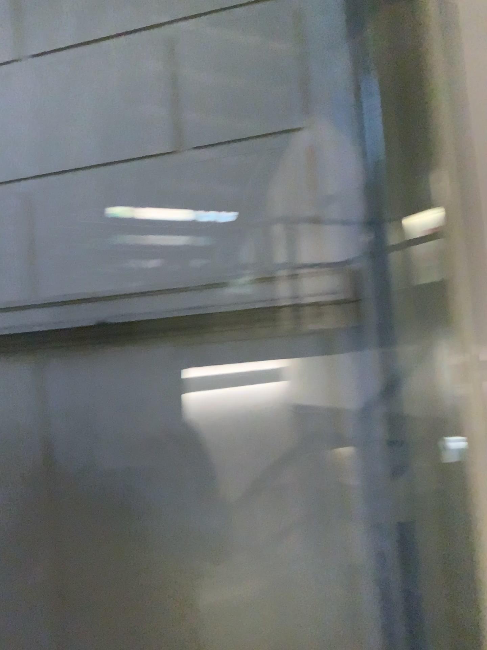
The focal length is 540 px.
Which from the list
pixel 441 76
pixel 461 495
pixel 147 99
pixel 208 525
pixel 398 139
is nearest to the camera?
pixel 441 76

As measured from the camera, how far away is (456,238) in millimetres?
730

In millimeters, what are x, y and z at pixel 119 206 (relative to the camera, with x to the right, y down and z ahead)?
(-379, -345, 1663)

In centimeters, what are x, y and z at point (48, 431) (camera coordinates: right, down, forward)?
(-60, 35, 168)

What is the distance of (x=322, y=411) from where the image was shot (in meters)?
1.52

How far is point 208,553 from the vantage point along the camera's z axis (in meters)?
1.55

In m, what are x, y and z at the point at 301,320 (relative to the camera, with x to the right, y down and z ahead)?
(0.17, 0.01, 1.54)

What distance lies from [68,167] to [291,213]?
0.73 m

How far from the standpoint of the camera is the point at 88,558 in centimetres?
165

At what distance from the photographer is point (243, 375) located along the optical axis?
1.55m

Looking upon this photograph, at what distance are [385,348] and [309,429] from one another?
313mm

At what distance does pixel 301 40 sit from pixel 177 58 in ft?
1.24

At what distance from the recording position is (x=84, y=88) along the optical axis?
171cm

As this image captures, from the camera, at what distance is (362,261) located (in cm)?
146

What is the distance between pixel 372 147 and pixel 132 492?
1203 millimetres

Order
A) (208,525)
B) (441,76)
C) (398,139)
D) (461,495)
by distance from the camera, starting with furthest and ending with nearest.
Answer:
(208,525) → (398,139) → (461,495) → (441,76)

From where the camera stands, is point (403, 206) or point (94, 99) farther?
point (94, 99)

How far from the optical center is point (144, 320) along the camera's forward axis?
1624mm

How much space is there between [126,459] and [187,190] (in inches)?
32.6

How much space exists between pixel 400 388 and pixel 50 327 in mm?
1005

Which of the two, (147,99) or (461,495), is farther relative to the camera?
(147,99)

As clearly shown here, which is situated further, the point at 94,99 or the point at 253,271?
the point at 94,99

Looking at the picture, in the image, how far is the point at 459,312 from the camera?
0.71 meters
